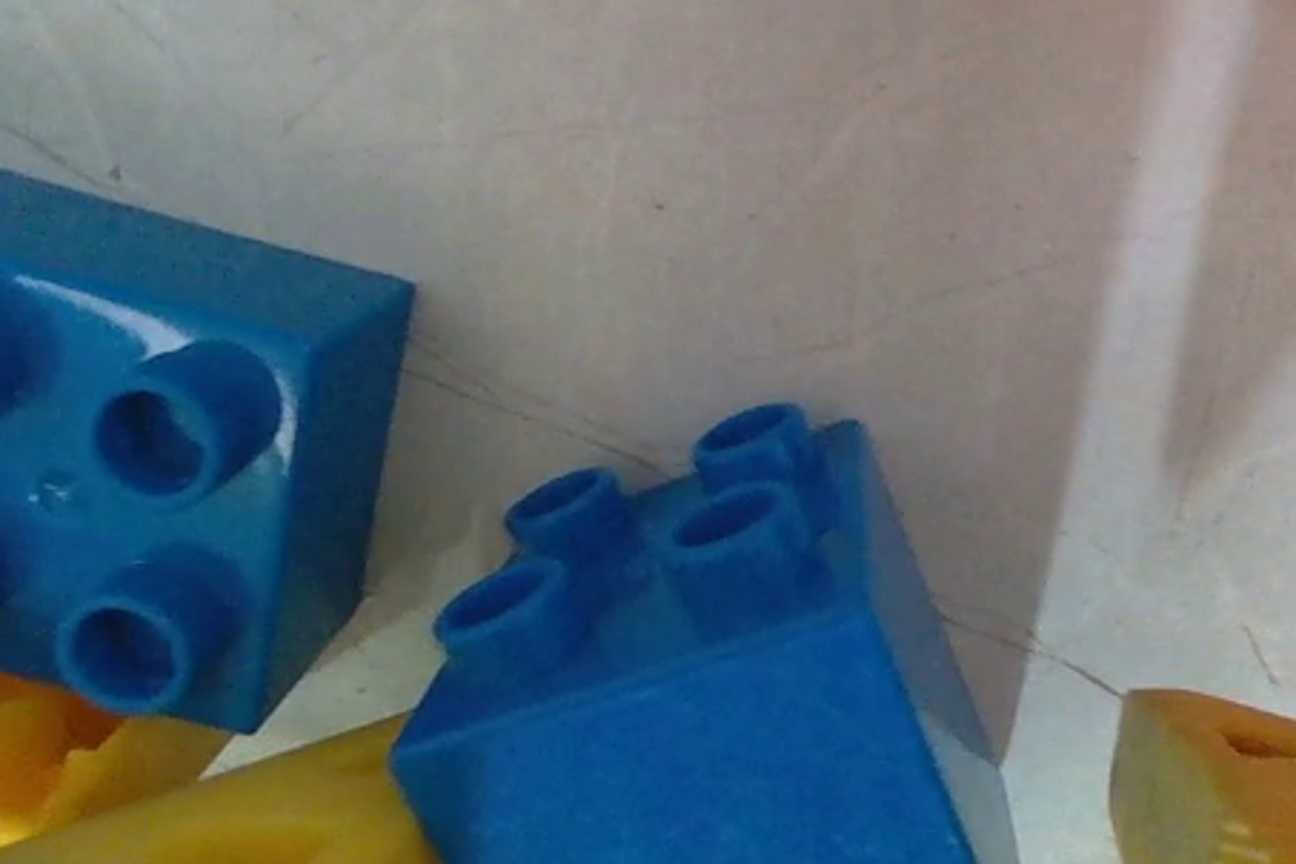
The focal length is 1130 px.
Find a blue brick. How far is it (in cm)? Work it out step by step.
Pixel: (147, 399)
Opposite edges: (46, 675), (168, 222)
Apparent size = √((168 − 46)² + (675 − 222)²) = 469 px
Physical size ≈ 3.4 cm
Depth = focal length × physical size ÷ apparent size = 1130 × 3.4 ÷ 469 = 8.2 cm
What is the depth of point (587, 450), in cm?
9.6
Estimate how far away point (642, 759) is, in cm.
6.6
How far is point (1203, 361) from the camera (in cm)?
9.2
